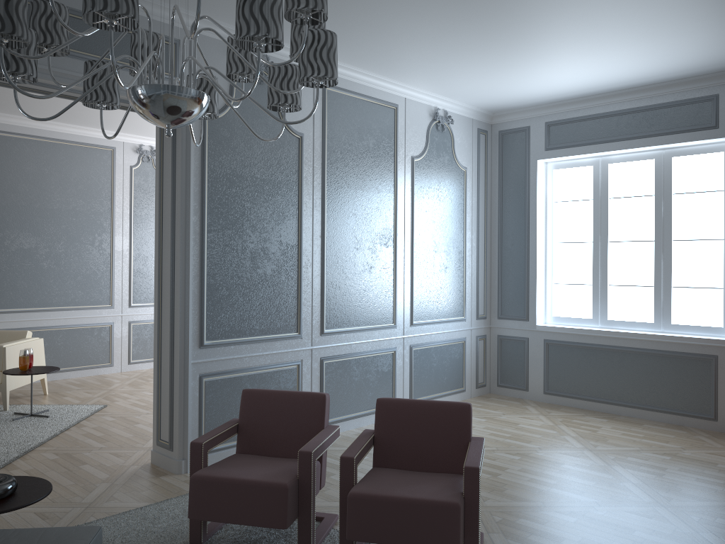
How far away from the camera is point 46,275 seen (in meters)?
6.64

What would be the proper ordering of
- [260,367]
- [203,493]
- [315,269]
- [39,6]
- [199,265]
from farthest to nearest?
1. [315,269]
2. [260,367]
3. [199,265]
4. [203,493]
5. [39,6]

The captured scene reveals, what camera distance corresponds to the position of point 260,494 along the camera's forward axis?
8.47ft

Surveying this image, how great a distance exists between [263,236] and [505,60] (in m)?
2.16

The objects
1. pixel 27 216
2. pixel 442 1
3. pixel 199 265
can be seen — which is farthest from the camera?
pixel 27 216

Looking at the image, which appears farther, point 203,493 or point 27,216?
point 27,216

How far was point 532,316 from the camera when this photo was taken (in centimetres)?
590

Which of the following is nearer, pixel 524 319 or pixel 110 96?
pixel 110 96

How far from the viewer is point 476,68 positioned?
4728mm

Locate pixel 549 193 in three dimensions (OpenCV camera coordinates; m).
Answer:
(1.78, -0.64, 5.97)

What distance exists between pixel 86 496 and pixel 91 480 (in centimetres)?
26

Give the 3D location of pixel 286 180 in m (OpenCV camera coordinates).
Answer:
(-0.52, -0.56, 4.33)

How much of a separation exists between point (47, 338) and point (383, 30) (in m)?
4.94

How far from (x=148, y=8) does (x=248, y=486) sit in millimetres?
2674

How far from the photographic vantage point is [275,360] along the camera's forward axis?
4258mm

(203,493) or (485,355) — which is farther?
(485,355)

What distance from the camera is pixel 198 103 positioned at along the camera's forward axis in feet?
5.88

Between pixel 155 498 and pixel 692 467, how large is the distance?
128 inches

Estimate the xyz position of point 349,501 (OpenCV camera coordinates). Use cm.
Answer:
(-5, 94, 247)

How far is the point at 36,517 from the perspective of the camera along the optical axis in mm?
3096

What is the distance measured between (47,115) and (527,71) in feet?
15.5

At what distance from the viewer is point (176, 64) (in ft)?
12.2

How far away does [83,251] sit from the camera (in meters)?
6.93
